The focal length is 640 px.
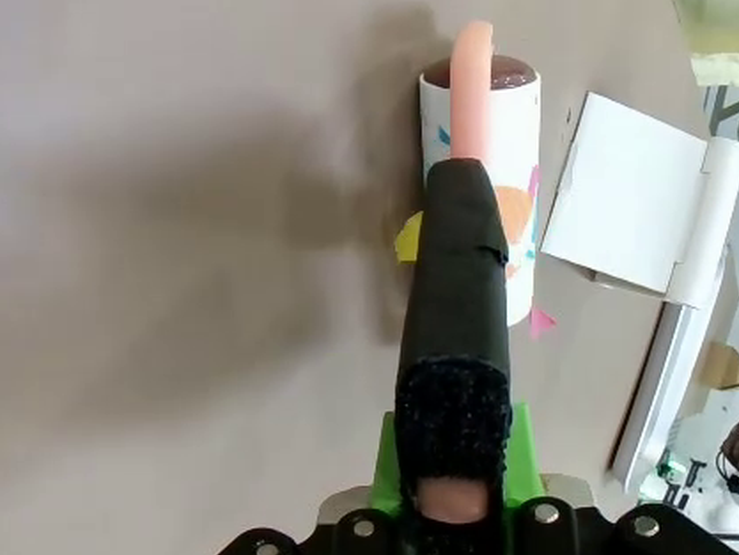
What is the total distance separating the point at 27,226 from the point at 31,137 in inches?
0.82

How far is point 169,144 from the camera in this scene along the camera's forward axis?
0.163 m

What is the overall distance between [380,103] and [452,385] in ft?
0.473

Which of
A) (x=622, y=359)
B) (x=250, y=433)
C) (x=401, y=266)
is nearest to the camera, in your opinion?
(x=250, y=433)

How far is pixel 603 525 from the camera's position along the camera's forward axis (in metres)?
0.103

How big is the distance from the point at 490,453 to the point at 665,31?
467 millimetres

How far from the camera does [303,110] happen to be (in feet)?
0.644

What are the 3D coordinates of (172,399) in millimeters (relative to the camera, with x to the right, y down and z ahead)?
(-61, 37, 187)

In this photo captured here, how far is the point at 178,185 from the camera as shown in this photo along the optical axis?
169 mm

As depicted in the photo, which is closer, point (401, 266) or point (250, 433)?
point (250, 433)

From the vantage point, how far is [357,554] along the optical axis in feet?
0.320

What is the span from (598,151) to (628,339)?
0.316 metres

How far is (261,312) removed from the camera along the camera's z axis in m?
0.208

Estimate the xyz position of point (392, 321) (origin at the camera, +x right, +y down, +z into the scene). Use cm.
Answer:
(0.9, 1.9, 26.9)

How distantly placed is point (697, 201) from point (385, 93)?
23.9 cm

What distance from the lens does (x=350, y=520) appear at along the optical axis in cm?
10.6

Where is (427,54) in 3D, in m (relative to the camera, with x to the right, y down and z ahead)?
(0.021, -0.086, 0.235)

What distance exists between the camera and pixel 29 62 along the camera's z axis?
0.126 m

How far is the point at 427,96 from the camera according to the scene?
227mm

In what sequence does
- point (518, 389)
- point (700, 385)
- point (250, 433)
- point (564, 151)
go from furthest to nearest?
point (700, 385) > point (518, 389) > point (564, 151) > point (250, 433)

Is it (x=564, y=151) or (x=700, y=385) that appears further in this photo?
(x=700, y=385)

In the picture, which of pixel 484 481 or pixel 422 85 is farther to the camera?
pixel 422 85
